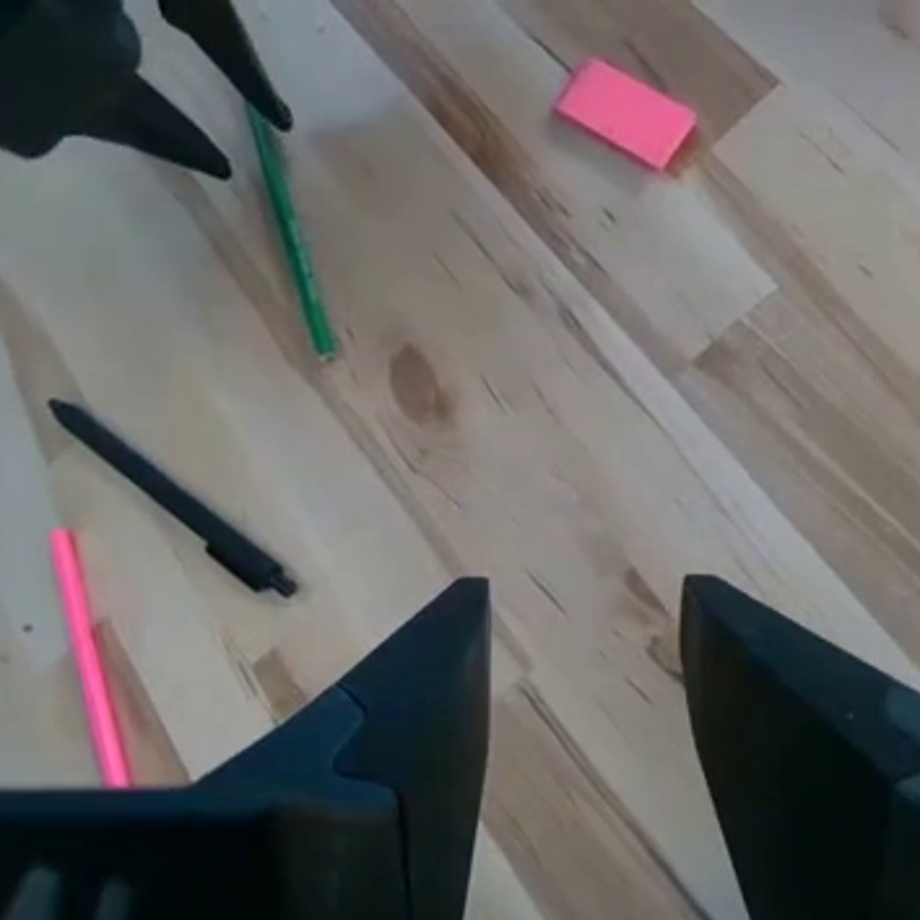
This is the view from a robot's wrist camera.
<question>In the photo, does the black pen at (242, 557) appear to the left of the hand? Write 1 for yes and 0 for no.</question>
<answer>1</answer>
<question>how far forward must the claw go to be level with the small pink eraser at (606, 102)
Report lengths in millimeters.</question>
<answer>209 mm</answer>
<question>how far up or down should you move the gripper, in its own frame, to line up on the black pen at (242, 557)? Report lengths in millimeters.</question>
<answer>down 80 mm</answer>
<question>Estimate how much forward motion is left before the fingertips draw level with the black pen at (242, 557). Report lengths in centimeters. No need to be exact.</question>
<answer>17 cm</answer>
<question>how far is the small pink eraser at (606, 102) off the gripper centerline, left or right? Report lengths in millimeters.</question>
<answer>right 19 mm</answer>
